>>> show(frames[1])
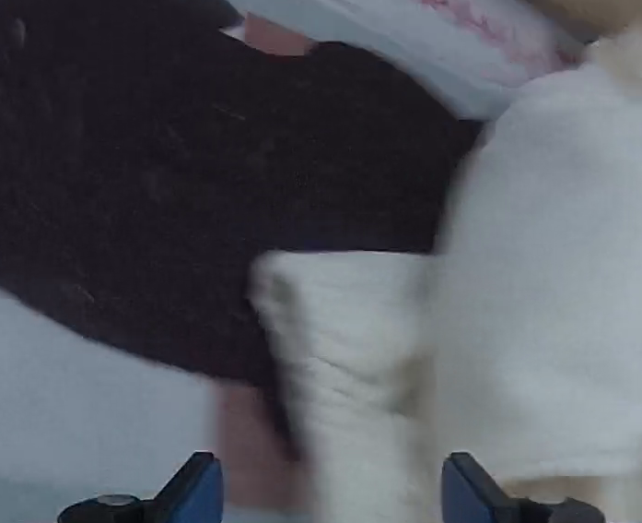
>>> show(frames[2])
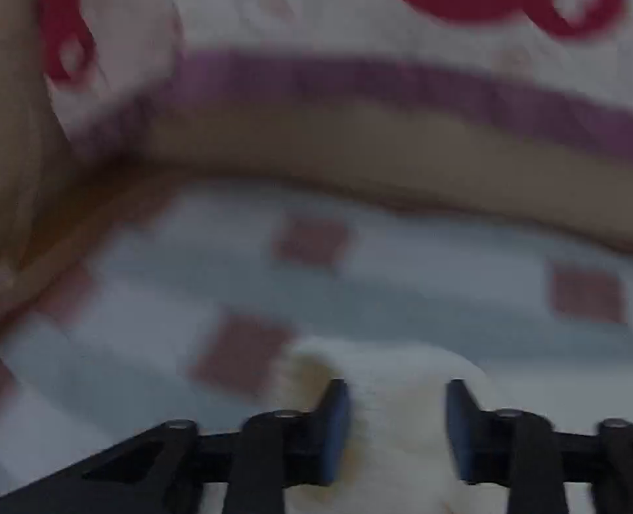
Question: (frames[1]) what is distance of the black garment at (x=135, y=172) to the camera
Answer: About 22.1 cm.

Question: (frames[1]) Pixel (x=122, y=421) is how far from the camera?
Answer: About 18.1 cm.

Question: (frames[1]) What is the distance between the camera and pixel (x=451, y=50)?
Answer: About 35.4 cm.

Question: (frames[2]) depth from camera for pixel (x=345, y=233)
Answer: About 42.9 cm.

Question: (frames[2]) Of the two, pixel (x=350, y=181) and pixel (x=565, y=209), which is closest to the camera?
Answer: Pixel (x=565, y=209).

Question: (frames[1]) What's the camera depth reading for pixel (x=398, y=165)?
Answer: About 29.3 cm.

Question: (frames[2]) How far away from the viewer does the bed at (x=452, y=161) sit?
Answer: About 40.8 cm.

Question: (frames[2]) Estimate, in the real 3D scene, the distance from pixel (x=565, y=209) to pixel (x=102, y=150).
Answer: About 53.0 cm.

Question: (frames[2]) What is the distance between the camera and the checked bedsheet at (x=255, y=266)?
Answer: About 41.1 cm.

